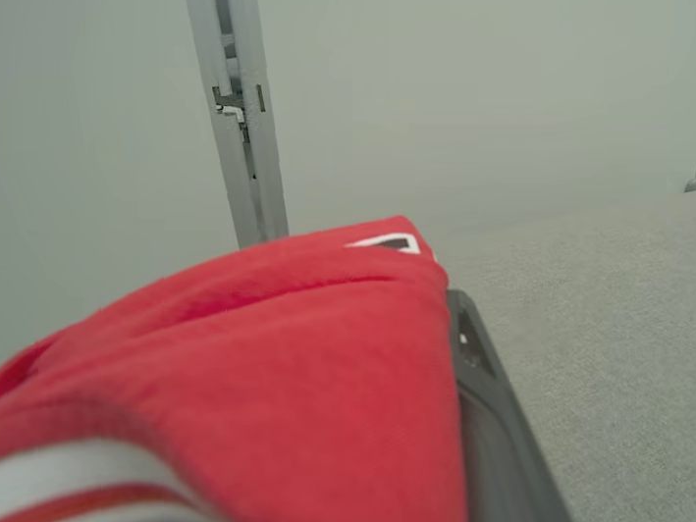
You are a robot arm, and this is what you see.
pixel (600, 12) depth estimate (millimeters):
738
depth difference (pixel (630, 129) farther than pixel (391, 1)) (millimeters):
213
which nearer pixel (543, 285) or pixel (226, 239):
pixel (543, 285)
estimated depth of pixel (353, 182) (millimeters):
755
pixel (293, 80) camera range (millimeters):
667
